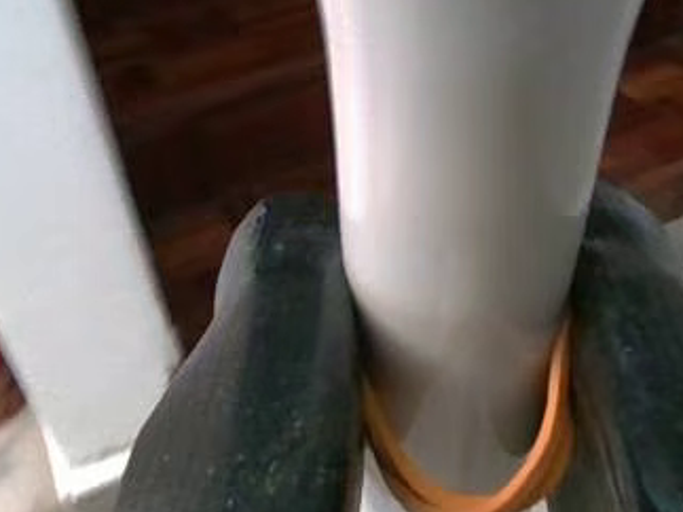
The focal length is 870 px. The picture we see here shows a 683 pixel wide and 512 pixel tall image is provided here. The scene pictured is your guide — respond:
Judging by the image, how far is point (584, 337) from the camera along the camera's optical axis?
7.3 cm

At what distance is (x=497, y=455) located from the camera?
3.23 inches

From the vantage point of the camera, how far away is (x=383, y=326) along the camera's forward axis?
0.07 metres

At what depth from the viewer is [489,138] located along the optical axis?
0.06 m

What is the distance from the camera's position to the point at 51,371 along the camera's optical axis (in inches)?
33.86

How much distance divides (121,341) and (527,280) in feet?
2.75

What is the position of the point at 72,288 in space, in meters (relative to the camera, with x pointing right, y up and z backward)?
(-0.249, -0.029, -0.823)

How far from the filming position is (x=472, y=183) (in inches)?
2.51

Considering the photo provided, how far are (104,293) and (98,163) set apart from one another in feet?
0.46

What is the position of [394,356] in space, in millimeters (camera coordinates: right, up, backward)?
(5, -9, -76)

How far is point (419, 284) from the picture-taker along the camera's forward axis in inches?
2.76

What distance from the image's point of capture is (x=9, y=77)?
663 mm

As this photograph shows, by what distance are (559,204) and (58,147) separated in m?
0.71

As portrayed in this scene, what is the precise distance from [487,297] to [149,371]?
0.86 m

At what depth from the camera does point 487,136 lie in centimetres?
6.3

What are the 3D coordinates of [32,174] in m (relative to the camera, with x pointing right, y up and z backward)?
(-0.257, 0.069, -0.732)

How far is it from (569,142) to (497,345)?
0.74 inches
